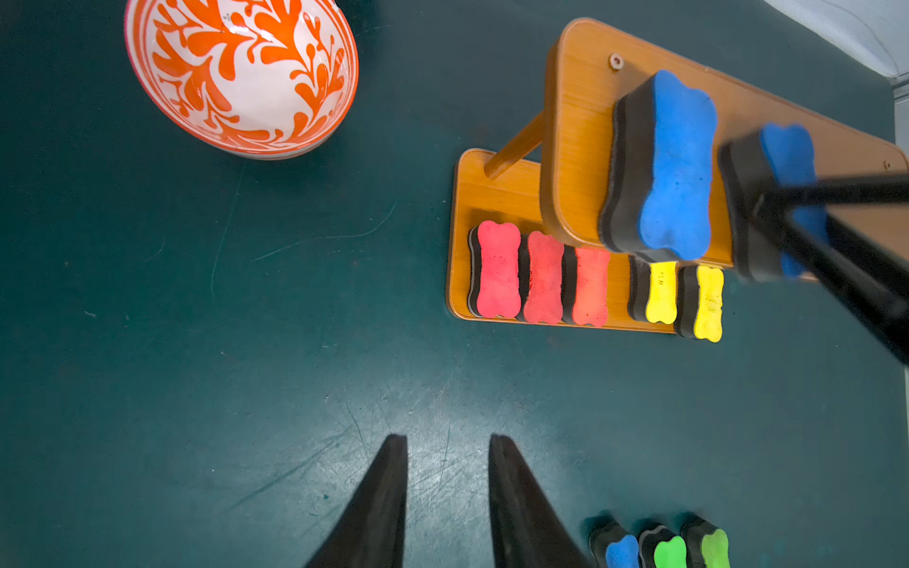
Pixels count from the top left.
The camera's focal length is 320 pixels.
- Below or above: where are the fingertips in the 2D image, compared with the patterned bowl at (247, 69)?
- The fingertips appear below the patterned bowl at (247, 69) in the 2D image.
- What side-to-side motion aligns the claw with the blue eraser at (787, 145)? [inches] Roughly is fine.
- Around 6 in right.
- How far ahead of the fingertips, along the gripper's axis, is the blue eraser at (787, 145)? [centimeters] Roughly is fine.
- Around 9 cm forward.
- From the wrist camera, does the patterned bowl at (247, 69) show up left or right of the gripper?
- Looks like left.
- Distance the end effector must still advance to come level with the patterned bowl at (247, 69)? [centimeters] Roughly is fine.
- 18 cm.
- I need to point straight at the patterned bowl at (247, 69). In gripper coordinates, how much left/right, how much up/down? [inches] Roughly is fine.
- Move 5 in left and 4 in up.
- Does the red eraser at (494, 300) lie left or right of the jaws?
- Pretty sure it's right.
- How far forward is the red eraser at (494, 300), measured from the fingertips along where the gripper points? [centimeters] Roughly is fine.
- Still 15 cm.
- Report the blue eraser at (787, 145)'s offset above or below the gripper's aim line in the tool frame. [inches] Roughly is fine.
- You'd move 3 in up.
